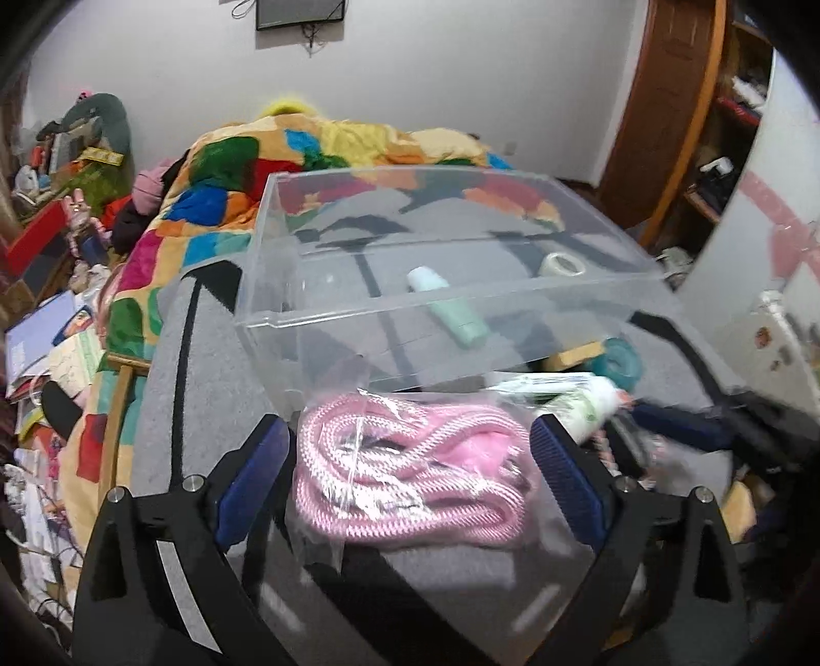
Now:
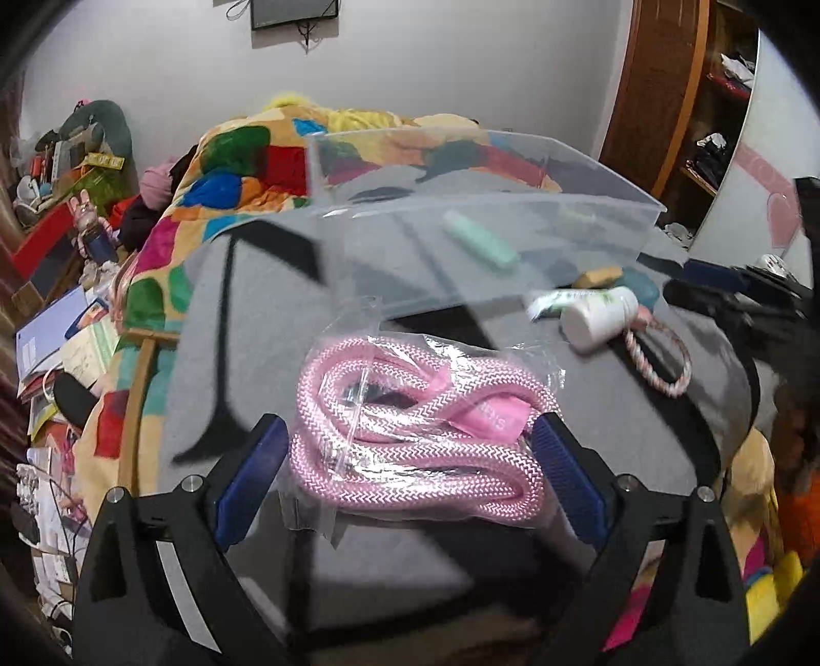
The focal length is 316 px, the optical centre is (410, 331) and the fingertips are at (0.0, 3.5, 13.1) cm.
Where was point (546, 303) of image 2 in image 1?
[509, 389]
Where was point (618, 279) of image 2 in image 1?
[598, 357]
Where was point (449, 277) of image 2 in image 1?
[408, 359]
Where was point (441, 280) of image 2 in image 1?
[400, 361]
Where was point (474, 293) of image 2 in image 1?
[433, 376]
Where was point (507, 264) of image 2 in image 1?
[475, 340]
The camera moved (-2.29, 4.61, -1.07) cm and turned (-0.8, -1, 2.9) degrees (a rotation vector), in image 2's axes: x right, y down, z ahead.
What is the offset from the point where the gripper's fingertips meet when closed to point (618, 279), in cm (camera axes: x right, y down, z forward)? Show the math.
In image 1: (598, 357)
Lens distortion: too large to triangulate
Depth ≈ 19.6 cm
Right of the camera ≈ 15.6 cm
Down from the camera ≈ -3.9 cm
Offset = (right, down, depth) − fingertips = (15.6, -3.9, 19.6) − (0.0, 3.5, 13.1) = (15.6, -7.4, 6.5) cm
Between the fingers? no
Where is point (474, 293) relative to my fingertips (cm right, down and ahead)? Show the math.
In image 1: (433, 376)
Lens distortion: small
With the camera's turn undone = (433, 376) rotated by (0.8, 1, -2.9) degrees = (441, 370)
Disparity in y = 370 − 293 = 77 px
Pixels from centre = 370 − 331 = 39 px
Depth = (focal length × move down − pixels from centre × move ahead) / disparity = (316 × 4.61 − 39 × (-1.07)) / 77 = (1456.76 − (-41.73)) / 77 = 1498.49 / 77 = 19.5 cm
Right of the camera ≈ 4.1 cm
Down from the camera ≈ -2.4 cm
Offset = (right, down, depth) − fingertips = (4.1, -2.4, 19.5) − (0.0, 3.5, 13.1) = (4.1, -5.9, 6.4) cm
Between the fingers? no
